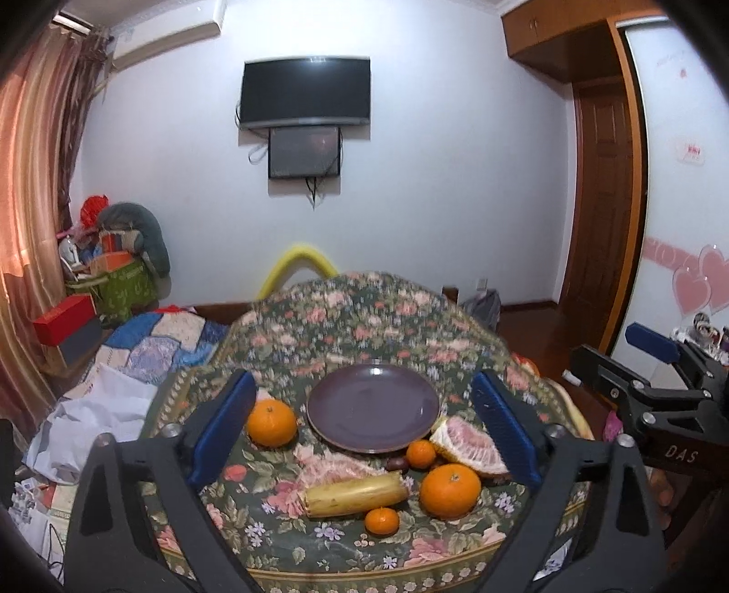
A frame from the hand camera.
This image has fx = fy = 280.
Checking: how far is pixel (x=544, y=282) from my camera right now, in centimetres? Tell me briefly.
Around 205.4cm.

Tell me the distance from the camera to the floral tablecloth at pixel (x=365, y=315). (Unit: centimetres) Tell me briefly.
The camera is 74.7cm from the floral tablecloth at pixel (x=365, y=315).

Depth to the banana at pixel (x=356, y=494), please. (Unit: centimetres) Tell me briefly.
Maybe 22.0cm.

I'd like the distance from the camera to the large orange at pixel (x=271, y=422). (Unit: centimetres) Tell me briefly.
It's 30.2cm away.

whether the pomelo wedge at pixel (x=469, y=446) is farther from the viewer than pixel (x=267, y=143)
No.

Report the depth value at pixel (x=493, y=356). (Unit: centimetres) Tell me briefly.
Around 51.6cm.

